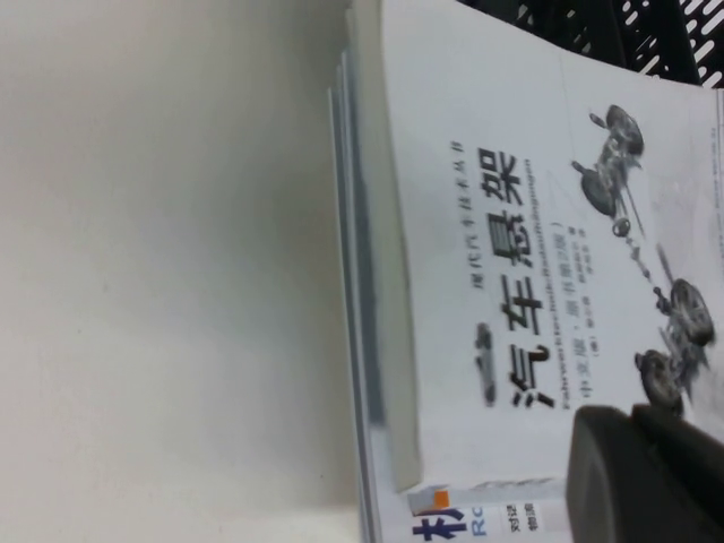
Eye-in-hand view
Could you estimate how far pixel x=709, y=479 is from the camera? Give it in inches. Digits only.
3.4
Tell me if pixel x=698, y=465 is beyond 7 inches from the camera.
no
Pixel x=619, y=493 is how far from the camera? Give it in inches. Digits only.
3.2
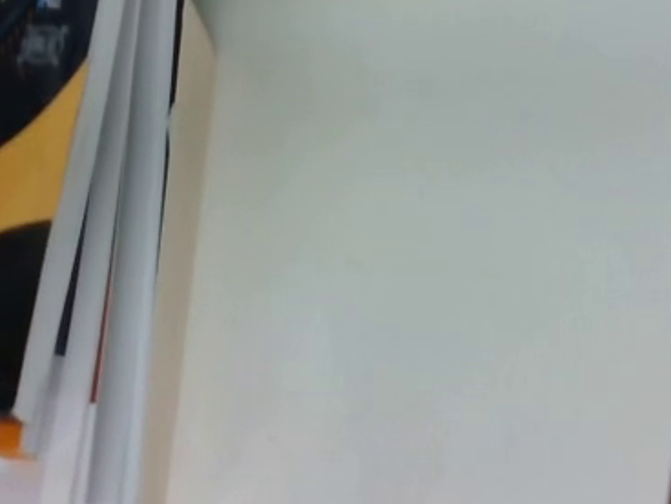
Could you estimate how far the white table @ x=498, y=114 is from the camera? Give it in inches. Digits only.
15.5
Tell me if pixel x=347, y=223 is beyond 7 inches from the camera.
yes
Pixel x=416, y=386 is how far from the camera? Give it in inches. Digits only.
14.3
